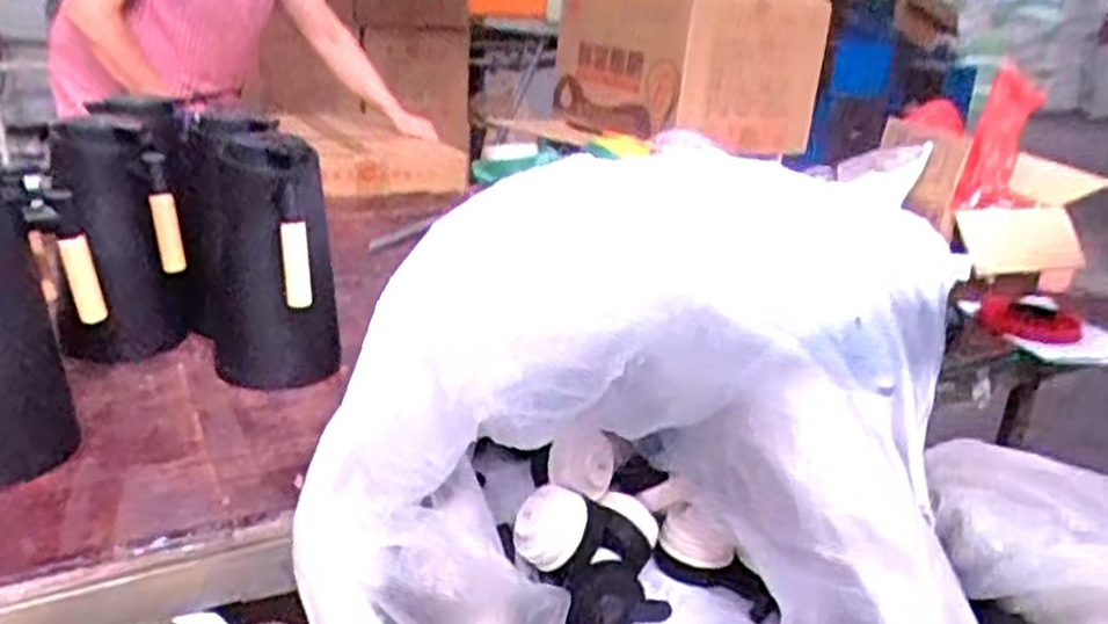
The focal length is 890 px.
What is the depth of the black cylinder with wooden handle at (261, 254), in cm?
91.3
